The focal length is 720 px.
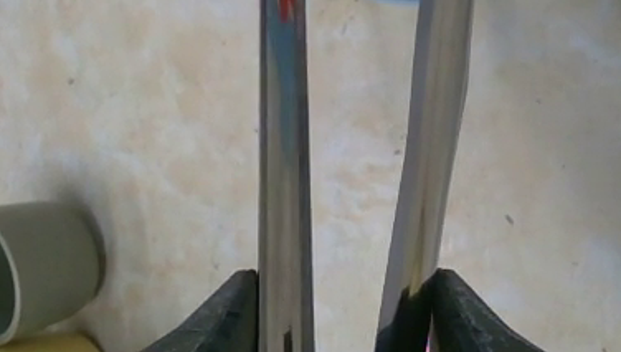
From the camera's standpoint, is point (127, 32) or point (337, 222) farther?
point (127, 32)

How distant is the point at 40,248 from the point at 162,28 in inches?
4.66

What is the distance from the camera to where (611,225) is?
0.706ft

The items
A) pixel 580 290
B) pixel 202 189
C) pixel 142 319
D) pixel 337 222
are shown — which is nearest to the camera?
pixel 580 290

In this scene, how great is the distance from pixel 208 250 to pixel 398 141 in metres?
0.12

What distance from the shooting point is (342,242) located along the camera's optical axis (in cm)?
28.1

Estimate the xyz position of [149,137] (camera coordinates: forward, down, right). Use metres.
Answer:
(0.344, -0.018, -0.075)

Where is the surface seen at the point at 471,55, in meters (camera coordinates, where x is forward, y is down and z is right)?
(0.237, -0.040, 0.054)

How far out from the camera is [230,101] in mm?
309

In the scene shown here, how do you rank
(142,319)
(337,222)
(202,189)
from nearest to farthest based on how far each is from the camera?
1. (337,222)
2. (202,189)
3. (142,319)

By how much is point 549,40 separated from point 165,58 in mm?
178

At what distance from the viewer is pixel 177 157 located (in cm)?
33.3

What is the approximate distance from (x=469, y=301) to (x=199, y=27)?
22.4 cm

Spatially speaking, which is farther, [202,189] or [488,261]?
[202,189]

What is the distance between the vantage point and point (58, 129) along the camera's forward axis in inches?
15.27

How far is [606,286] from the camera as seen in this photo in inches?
8.61

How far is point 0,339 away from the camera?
34.6 centimetres

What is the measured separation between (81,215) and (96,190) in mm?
20

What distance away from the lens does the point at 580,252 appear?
0.22 metres

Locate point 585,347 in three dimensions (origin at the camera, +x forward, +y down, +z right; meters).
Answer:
(0.225, 0.056, 0.090)

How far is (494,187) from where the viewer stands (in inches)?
9.37

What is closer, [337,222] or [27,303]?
[337,222]

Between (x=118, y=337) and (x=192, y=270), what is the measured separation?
0.243 feet
